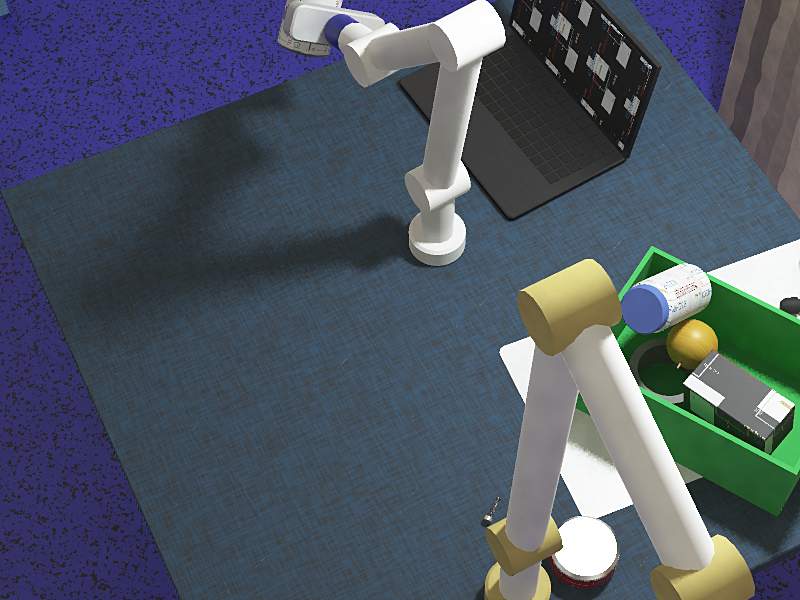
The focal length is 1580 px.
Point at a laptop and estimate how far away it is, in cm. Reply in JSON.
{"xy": [550, 102], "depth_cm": 232.1}
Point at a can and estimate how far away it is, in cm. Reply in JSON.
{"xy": [585, 552], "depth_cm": 191.9}
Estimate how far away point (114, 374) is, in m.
2.102
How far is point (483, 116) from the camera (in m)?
2.310
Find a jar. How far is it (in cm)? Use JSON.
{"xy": [666, 299], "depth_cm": 192.8}
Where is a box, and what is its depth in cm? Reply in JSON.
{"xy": [738, 403], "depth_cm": 191.9}
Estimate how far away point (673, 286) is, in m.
1.947
